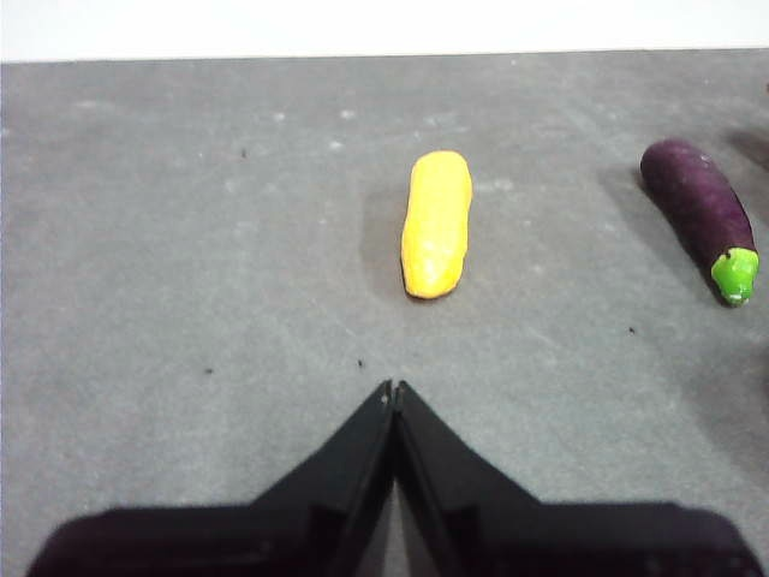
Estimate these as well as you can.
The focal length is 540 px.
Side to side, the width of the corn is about 3.7 cm.
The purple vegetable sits 34.3 cm from the camera.
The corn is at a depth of 31.0 cm.
